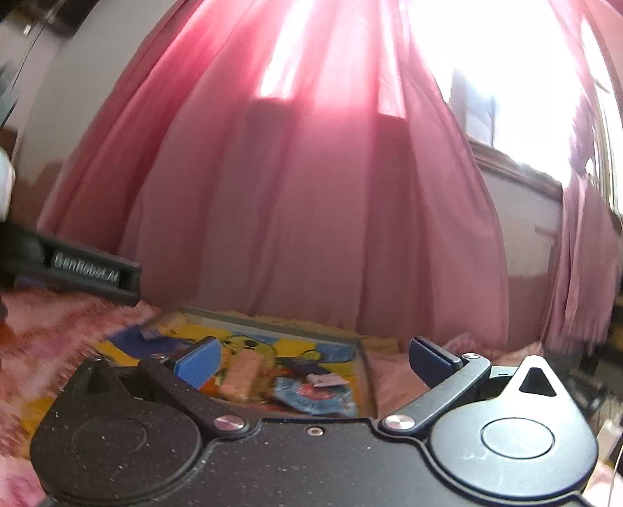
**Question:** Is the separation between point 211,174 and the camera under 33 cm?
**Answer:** Nope.

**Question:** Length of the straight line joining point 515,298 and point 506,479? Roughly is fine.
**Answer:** That's roughly 76 cm.

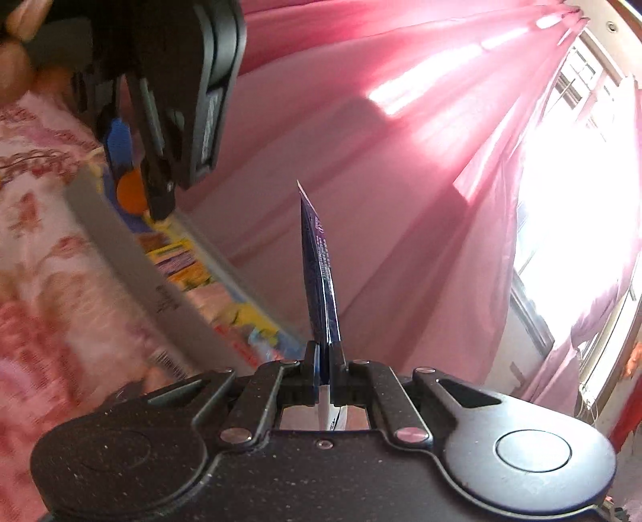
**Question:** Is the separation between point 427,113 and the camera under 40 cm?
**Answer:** Nope.

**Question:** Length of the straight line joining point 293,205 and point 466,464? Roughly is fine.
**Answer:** That's roughly 59 cm.

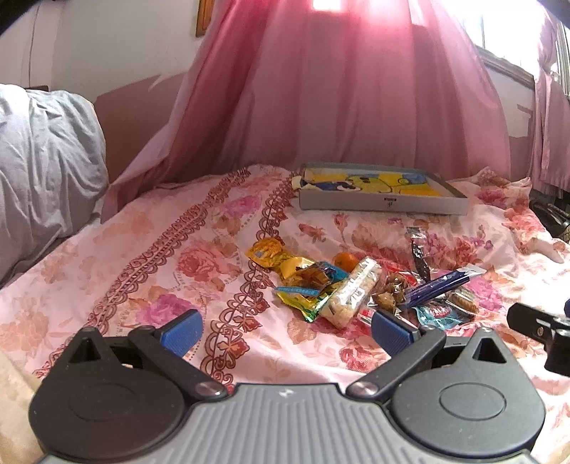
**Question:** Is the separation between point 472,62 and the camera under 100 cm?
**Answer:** Yep.

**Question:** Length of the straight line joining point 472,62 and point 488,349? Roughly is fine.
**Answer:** That's roughly 79 cm.

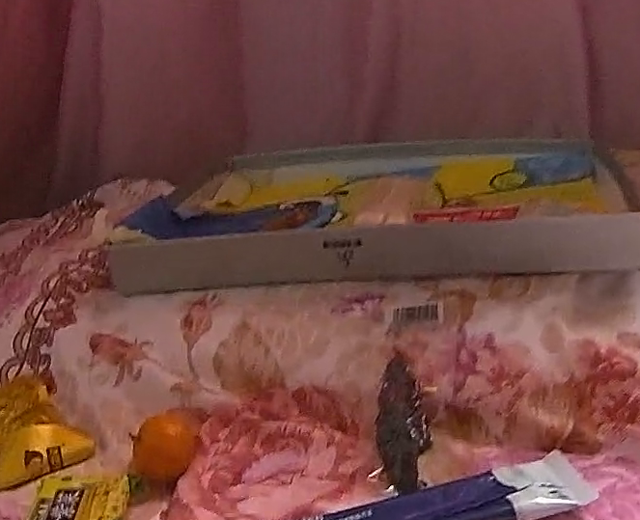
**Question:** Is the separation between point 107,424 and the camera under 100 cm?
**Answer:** Yep.

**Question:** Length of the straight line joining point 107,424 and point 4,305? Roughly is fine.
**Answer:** That's roughly 16 cm.

